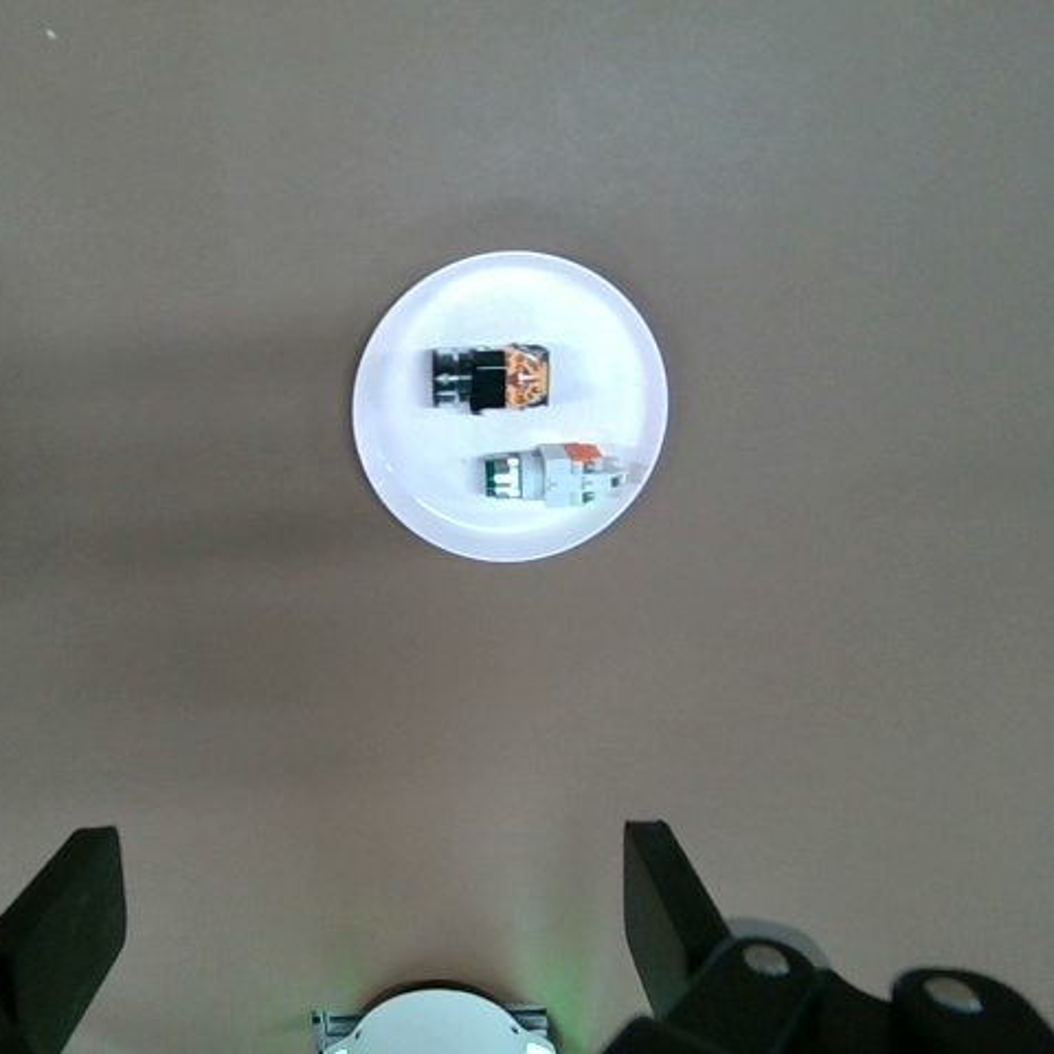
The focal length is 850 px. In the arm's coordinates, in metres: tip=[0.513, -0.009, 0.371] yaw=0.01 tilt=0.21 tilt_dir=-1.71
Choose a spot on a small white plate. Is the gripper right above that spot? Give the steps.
Small white plate: at (420, 451)
Spot straight below the gripper: (422, 430)
Error right in the image ≈ -0.001 m
Error up in the image ≈ -0.013 m
Image right, in the arm's axes = (cos(yaw), sin(yaw)) = (cos(0.01), sin(0.01)) = (1.000, 0.010)
Image up, in the arm's axes = (-sin(yaw), cos(yaw)) = (-0.010, 1.000)
Move = error right · image right + error up · image up = -0.001 · (1.000, 0.010) + (-0.013) · (-0.010, 1.000) = (-0.001, -0.013) m
Target = tip + move = (0.513, -0.009) + (-0.001, -0.013) = (0.512, -0.022) m
Distance to move = √((-0.001)² + (-0.013)²) = 0.013 m
Lined up (within 0.02 m)? 0.013 < 0.02, so yes
